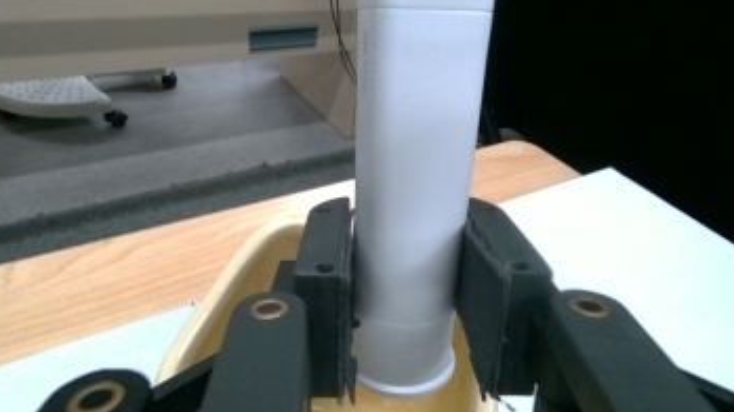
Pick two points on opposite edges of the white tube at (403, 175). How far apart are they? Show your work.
Actual span ≈ 2.2 cm
Opposite edges: (355, 175), (469, 176)
Span in pixels = √((469 − 355)² + (176 − 175)²) = 114 px
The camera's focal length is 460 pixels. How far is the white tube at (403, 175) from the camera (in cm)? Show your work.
Depth = focal length × actual span / span in pixels = 460 × 2.2 / 114 = 8.9 cm
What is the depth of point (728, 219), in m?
1.018
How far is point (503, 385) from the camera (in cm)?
7.8
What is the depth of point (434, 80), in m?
0.079
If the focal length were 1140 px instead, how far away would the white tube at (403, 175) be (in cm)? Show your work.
Depth = focal length × actual span / span in pixels = 1140 × 2.2 / 114 = 22.0 cm
